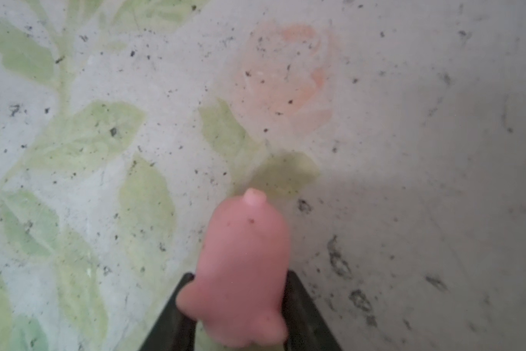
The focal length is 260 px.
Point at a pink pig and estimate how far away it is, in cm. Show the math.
Pixel: (231, 297)
Opposite edges: (196, 266), (287, 269)
Size in pixels = sqrt((287 - 196)^2 + (269 - 266)^2) = 91 px
True size ≈ 2.8 cm
Depth = focal length * true size / size in pixels = 260 * 2.8 / 91 = 8.0 cm
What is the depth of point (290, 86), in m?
0.105
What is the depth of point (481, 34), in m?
0.096
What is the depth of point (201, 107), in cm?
11.0
